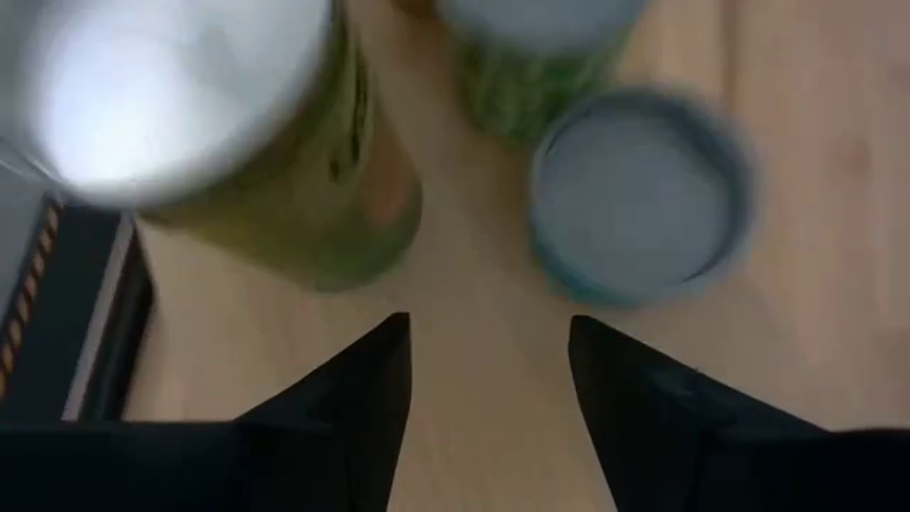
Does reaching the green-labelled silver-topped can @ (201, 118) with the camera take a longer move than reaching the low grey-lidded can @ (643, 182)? no
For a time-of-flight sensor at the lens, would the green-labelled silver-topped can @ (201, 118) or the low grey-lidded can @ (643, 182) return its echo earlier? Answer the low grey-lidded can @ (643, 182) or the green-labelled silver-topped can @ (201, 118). the green-labelled silver-topped can
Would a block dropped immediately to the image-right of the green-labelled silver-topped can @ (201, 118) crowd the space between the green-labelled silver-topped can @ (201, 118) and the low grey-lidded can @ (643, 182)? yes
